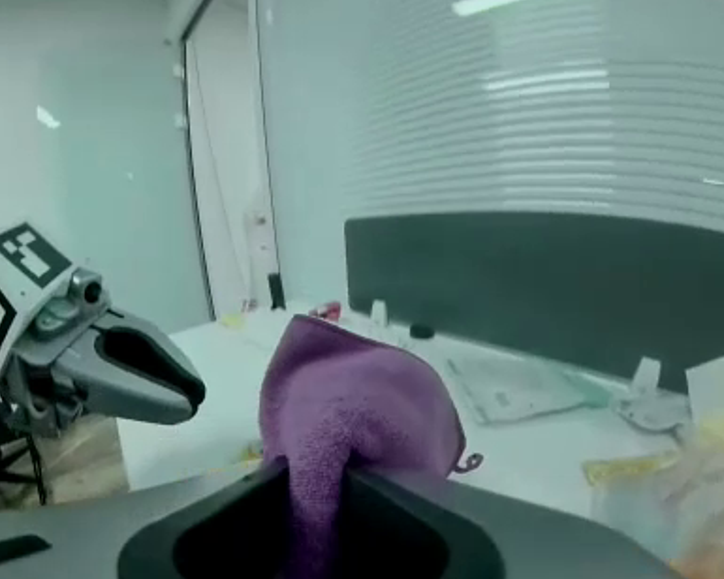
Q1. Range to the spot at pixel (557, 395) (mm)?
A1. approx. 360 millimetres

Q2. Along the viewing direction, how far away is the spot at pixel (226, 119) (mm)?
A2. approx. 1606 millimetres

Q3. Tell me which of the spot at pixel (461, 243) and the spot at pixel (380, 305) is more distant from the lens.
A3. the spot at pixel (380, 305)

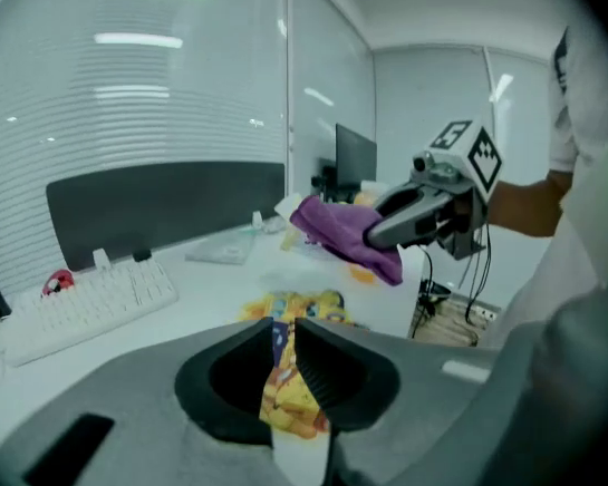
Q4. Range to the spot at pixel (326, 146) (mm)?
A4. approx. 975 millimetres

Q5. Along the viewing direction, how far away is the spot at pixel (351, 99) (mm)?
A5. approx. 1067 millimetres

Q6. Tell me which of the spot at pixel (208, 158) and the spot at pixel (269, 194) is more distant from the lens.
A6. the spot at pixel (269, 194)

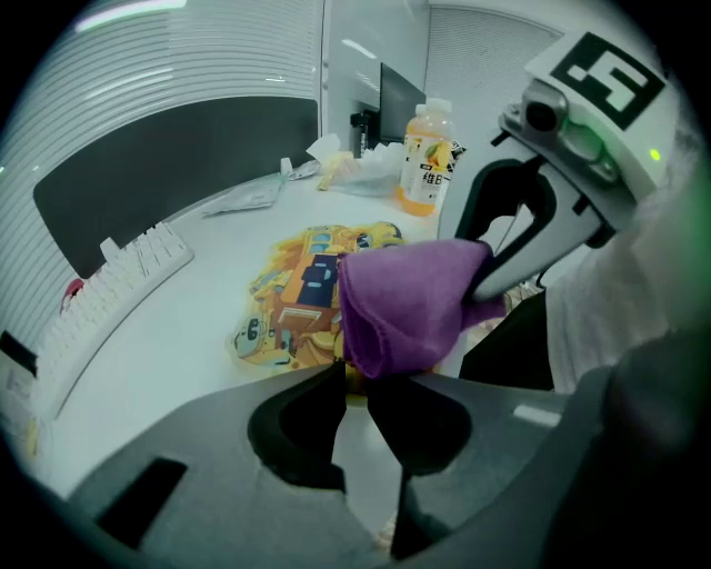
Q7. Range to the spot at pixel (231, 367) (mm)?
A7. approx. 105 millimetres

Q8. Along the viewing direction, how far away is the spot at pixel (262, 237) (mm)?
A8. approx. 222 millimetres

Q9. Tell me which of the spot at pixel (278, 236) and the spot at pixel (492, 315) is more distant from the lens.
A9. the spot at pixel (278, 236)

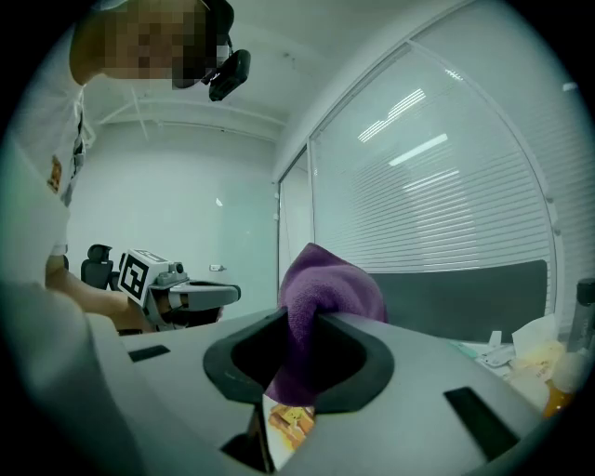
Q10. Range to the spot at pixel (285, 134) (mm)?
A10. approx. 1981 millimetres

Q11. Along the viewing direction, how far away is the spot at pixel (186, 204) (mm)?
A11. approx. 1647 millimetres

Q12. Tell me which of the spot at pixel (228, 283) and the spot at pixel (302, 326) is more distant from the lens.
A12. the spot at pixel (228, 283)

